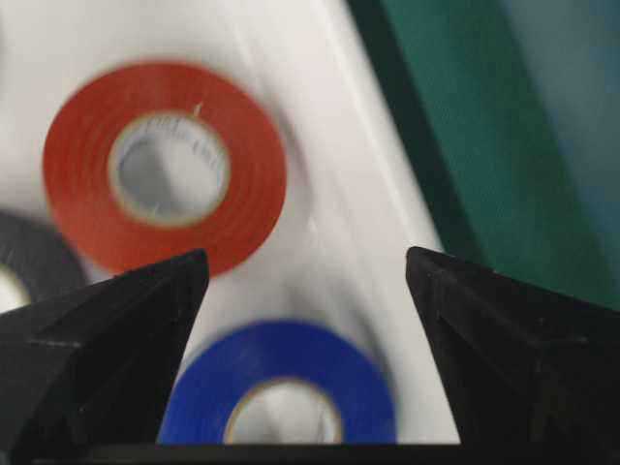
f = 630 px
The camera is separated from the point at x=356, y=141 by 20.2 cm.
The vector from the point at x=453, y=211 to the point at x=356, y=141 has a length of 5.5 cm.
The point at x=50, y=172 sits 18.7 cm from the camera.
Between the point at x=145, y=441 and the point at x=243, y=317, the one that lies farther from the camera is the point at x=243, y=317.
Between the point at x=221, y=130 and the point at x=453, y=211, the one that comes first in depth is the point at x=221, y=130.
